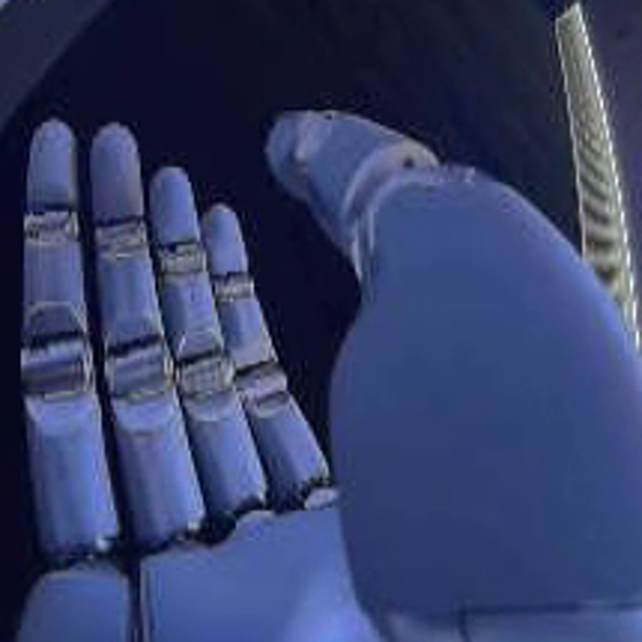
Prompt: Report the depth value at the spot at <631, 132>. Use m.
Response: 1.706 m.

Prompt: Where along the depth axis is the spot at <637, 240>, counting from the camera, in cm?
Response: 155.3 cm.

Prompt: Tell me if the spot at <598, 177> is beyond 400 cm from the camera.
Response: No.

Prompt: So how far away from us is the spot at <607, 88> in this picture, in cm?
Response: 191.8 cm.

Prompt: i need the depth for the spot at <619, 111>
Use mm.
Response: 1803 mm.

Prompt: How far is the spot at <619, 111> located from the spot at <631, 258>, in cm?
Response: 81.6 cm.

